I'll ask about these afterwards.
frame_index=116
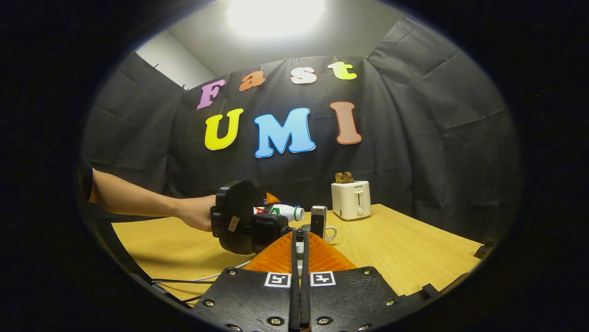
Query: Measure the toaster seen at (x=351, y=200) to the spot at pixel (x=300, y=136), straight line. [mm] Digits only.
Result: 482
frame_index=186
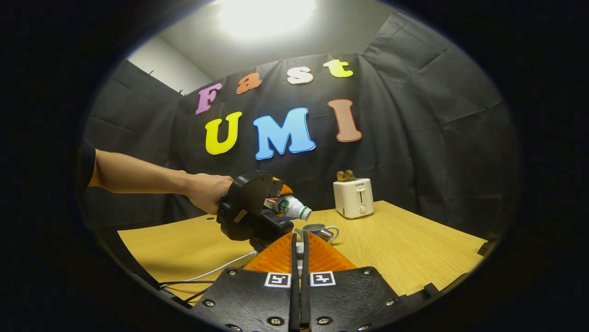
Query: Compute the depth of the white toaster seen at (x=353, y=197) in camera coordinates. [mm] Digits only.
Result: 496
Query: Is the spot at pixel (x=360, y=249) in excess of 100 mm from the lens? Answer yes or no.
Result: Yes
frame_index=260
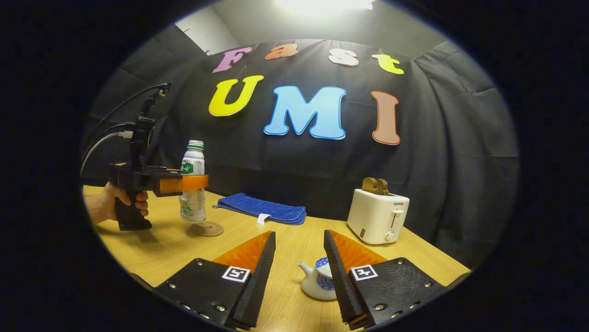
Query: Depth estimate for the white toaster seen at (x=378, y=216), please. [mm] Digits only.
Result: 310
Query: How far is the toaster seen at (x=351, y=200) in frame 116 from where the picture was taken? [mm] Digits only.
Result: 493
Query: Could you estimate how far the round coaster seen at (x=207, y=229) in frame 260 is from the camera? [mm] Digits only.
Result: 305
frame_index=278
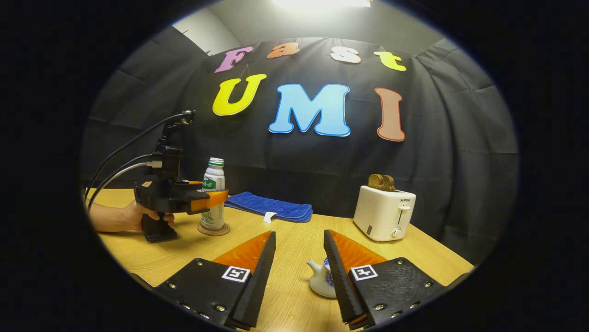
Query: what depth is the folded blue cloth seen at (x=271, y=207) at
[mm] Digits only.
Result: 526
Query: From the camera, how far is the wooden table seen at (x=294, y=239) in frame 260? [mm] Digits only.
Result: 353
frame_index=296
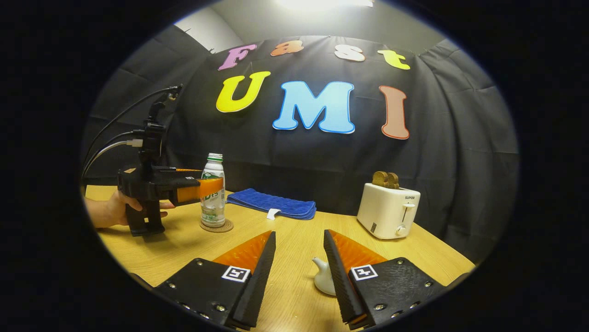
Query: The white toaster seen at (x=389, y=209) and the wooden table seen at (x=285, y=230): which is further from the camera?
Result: wooden table
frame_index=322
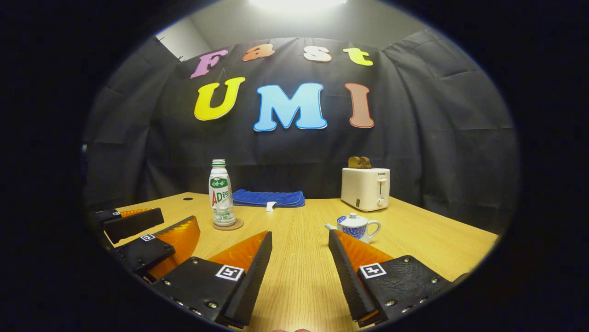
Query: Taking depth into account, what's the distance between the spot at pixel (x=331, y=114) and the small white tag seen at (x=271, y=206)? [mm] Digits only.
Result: 557
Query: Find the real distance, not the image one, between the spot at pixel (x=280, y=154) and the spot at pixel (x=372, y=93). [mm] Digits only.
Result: 668
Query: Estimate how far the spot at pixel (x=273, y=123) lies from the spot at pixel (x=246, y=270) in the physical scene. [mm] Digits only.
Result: 677
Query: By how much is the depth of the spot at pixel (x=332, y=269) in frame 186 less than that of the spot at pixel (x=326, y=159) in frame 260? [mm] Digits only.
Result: 504
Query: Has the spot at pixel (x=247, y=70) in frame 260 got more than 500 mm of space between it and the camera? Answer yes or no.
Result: Yes
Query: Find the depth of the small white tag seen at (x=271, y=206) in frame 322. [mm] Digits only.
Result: 508
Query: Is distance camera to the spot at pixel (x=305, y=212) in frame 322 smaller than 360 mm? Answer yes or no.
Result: No
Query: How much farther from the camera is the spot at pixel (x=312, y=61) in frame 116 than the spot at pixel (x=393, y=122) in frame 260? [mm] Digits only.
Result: 410
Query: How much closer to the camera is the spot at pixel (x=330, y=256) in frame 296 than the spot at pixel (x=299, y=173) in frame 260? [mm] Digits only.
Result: 495
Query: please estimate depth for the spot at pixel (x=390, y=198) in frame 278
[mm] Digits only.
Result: 301
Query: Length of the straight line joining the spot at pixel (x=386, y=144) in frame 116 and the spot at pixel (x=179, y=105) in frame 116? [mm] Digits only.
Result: 1898
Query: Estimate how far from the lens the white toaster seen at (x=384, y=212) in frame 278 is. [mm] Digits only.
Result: 306
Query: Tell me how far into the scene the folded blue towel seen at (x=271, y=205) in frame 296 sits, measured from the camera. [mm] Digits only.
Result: 516
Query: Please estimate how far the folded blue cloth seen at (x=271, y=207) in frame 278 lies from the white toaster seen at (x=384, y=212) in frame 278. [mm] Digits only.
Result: 384
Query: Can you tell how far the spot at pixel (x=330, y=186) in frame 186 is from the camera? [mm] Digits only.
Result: 761
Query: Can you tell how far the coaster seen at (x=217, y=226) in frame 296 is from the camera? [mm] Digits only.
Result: 298
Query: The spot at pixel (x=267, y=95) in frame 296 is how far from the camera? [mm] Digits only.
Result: 632
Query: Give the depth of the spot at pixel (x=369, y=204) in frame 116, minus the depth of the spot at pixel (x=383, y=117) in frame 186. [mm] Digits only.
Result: -208
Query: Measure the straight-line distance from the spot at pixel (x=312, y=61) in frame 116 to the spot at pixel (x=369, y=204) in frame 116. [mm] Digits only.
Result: 1321
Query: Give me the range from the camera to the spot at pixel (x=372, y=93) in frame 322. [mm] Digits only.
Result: 663
